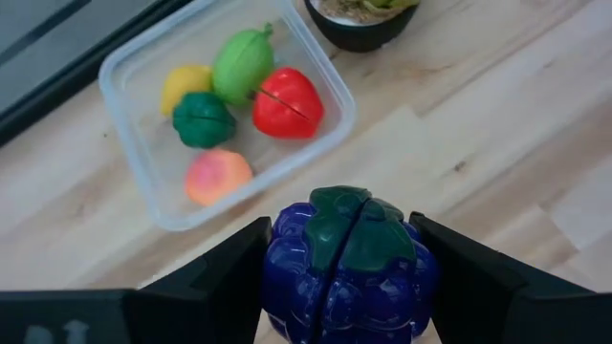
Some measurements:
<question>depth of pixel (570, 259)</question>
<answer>Estimated at 9.2 in.</answer>
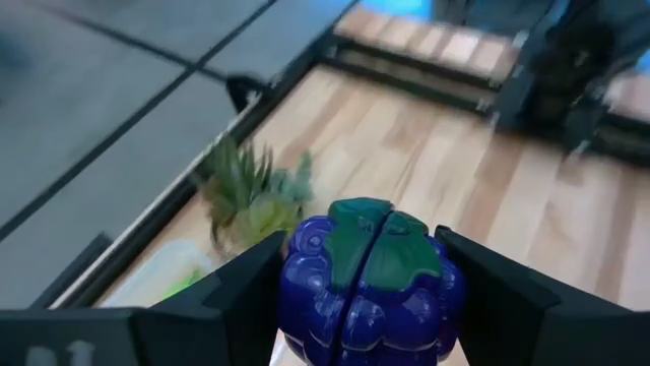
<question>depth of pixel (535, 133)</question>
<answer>Estimated at 17.0 in.</answer>
